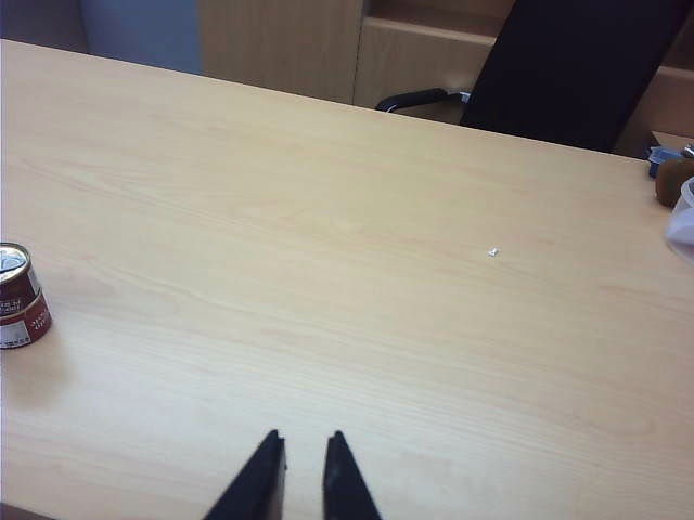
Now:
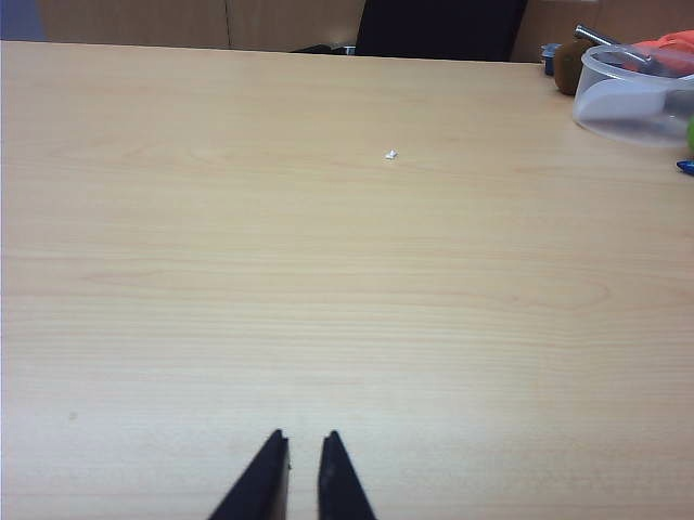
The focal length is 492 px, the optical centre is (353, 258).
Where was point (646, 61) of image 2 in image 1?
out of view
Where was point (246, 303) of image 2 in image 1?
[370, 378]
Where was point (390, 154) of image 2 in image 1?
[493, 251]
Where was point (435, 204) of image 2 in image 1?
[524, 310]
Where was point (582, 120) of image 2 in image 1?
[672, 242]
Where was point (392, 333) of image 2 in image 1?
[475, 427]
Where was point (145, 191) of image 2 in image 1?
[298, 257]
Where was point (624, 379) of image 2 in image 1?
[647, 506]
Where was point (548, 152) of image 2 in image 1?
[633, 271]
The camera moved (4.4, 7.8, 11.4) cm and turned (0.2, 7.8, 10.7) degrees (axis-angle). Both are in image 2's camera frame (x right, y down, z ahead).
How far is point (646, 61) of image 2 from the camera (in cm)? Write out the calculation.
Match in image 1: out of view, so can't triangulate
Depth ≈ 63.3 cm
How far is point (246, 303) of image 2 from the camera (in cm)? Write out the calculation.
Match in image 1: (370, 378)
Lens distortion: small
Without the rotation = (370, 378) rotated by (-0.2, -7.8, -10.7) degrees = (325, 381)
Shift in x = 325 - 246 = 79 px
Pixels from centre = 325 - 353 = -28 px
Depth = (focal length * move right - pixels from centre * move ahead) / shift = (492 * 4.4 - (-28) * 11.4) / 79 = (2164.8 - (-319.2)) / 79 = 2484 / 79 = 31.4 cm
